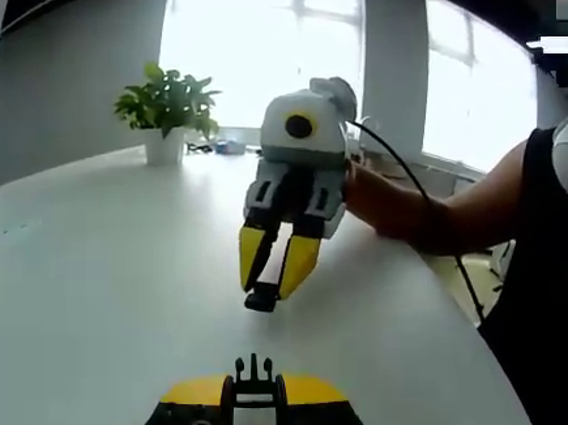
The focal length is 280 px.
Question: please estimate depth for the point at (15, 263)
Answer: Approx. 201 millimeters.

Question: depth check: the point at (135, 337) beyond the point at (137, 381)? (Y/N)
Answer: Y.

Question: Please estimate how far the point at (135, 337) lies from the point at (238, 273).
Answer: Approx. 121 millimeters.

